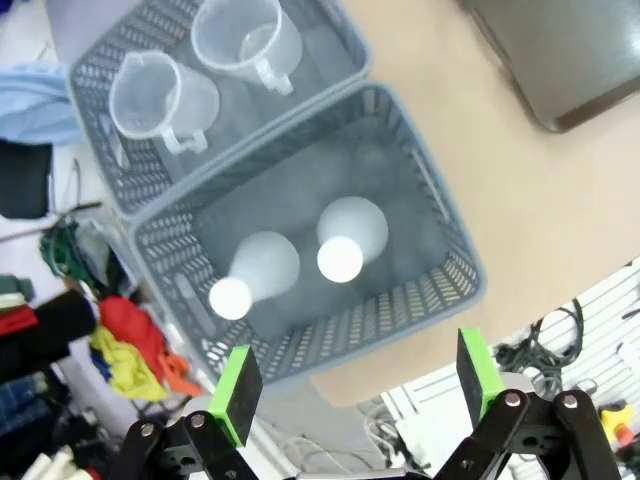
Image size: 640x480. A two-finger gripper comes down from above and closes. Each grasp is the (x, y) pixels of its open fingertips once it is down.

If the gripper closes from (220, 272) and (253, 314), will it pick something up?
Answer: Yes

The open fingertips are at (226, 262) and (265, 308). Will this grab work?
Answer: Yes

